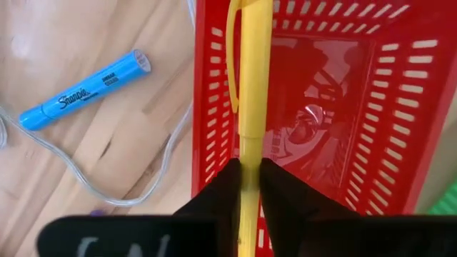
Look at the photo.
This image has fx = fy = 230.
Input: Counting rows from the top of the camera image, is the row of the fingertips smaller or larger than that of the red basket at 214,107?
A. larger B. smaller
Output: A
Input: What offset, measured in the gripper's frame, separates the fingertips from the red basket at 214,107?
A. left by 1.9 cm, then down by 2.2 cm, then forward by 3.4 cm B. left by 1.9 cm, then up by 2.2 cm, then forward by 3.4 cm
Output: B
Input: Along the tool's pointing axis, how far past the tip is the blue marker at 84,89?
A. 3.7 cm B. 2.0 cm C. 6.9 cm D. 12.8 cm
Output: C
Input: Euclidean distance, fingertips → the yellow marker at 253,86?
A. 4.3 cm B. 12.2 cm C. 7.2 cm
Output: A
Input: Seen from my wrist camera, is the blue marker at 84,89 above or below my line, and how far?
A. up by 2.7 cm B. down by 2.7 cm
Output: A
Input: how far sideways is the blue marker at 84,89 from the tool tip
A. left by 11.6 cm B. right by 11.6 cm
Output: A
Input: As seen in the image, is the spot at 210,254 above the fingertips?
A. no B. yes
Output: A
